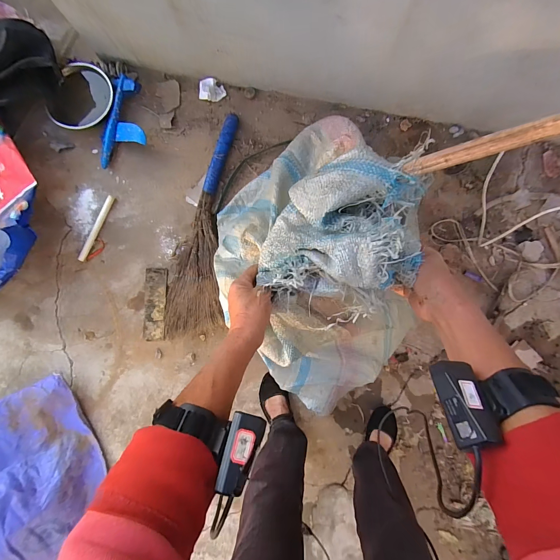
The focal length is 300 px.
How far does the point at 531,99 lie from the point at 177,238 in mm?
1090

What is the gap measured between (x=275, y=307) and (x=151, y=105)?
3.217 feet

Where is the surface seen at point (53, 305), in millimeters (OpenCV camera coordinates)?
(-763, 84, 999)

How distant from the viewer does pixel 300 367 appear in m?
0.827

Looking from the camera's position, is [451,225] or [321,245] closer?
[321,245]

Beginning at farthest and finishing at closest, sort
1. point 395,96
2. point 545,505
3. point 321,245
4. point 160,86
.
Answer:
point 160,86, point 395,96, point 321,245, point 545,505

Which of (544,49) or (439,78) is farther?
(439,78)

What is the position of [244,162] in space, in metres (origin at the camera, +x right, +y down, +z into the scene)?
(-0.120, -0.401, 1.011)

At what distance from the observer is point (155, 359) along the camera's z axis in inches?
39.30

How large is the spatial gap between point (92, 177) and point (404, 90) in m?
1.065

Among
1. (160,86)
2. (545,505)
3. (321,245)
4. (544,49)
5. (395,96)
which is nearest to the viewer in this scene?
(545,505)

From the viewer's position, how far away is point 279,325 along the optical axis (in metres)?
0.482

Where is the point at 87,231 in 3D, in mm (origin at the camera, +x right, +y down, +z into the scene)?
(-657, -167, 1015)

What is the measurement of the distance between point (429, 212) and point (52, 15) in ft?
4.922

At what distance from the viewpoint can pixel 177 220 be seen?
3.328 feet

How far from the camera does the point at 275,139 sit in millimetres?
1014

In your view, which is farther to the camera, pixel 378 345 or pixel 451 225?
pixel 451 225

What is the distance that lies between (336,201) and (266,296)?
0.155 m

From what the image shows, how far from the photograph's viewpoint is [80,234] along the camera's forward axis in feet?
3.328

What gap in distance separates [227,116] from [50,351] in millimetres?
999

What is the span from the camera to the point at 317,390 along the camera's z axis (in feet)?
2.739

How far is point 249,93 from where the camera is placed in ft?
3.342

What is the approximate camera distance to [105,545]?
0.199m
